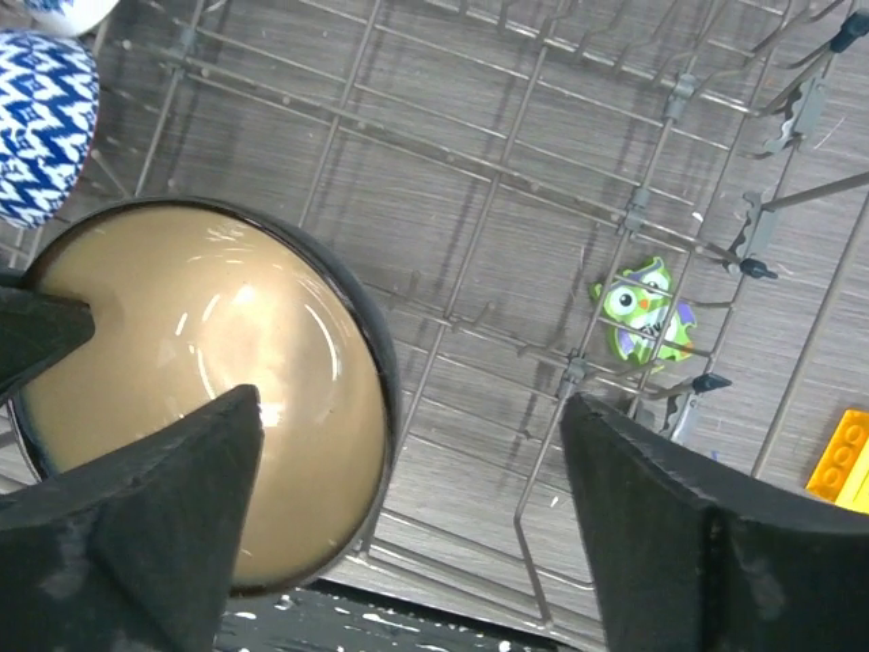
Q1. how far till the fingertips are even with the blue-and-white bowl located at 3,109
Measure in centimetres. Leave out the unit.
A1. 19.4

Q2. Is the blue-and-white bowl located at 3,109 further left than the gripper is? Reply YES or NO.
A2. YES.

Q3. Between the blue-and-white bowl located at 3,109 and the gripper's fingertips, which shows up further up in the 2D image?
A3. The blue-and-white bowl located at 3,109.

